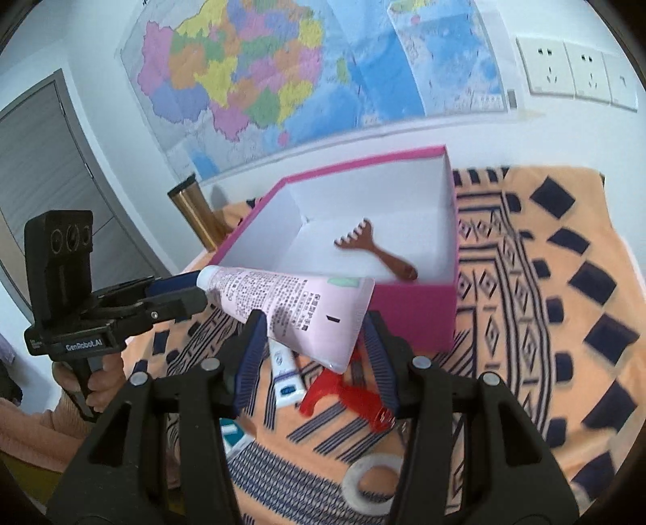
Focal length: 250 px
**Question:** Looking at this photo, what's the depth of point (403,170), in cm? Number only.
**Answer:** 34

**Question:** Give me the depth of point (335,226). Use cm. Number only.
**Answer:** 44

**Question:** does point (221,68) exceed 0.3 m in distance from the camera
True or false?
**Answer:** true

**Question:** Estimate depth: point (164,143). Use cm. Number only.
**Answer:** 66

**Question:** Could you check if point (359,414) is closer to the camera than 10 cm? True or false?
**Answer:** false

